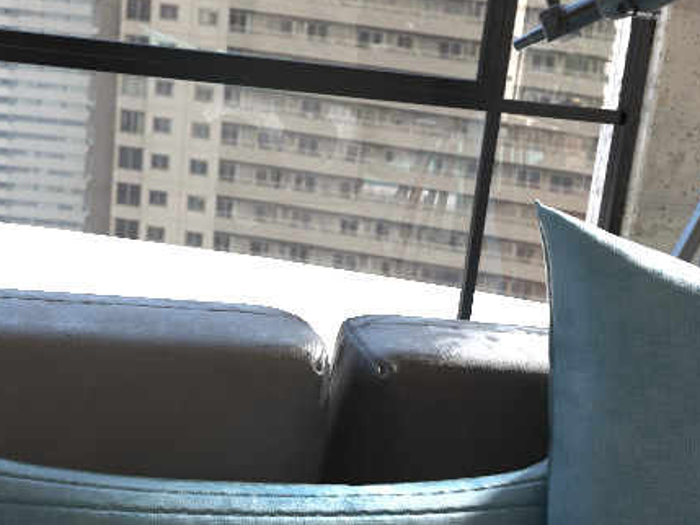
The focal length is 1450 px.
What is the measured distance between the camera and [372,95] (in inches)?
115

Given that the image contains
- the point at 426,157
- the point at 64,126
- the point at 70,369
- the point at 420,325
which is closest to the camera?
the point at 70,369

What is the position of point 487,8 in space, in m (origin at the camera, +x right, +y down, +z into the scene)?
(0.28, -0.51, 2.95)

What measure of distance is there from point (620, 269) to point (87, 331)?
481 millimetres

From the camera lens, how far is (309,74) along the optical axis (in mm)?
2879

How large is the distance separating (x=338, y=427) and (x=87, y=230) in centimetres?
152

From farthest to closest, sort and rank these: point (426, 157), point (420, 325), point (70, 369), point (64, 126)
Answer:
point (426, 157) > point (64, 126) > point (420, 325) > point (70, 369)

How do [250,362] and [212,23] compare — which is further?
[212,23]

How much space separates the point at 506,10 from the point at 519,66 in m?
0.12

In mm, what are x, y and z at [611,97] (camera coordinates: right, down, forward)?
(546, -345, 3062)

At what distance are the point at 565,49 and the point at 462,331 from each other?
166 cm

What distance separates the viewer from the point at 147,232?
2873 mm

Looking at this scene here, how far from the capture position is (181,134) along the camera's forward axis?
2.85 meters

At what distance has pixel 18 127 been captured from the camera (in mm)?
2769

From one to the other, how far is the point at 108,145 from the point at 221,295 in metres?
0.38

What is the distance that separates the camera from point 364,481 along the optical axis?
4.57 feet

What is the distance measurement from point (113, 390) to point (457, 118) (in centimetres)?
180

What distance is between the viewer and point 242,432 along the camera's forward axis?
1.31 meters

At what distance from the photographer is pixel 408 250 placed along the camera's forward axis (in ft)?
9.90

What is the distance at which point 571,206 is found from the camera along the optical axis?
3.09m

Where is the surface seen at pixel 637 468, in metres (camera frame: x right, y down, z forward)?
(0.24, 0.17, 1.21)

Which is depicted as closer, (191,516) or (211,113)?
(191,516)
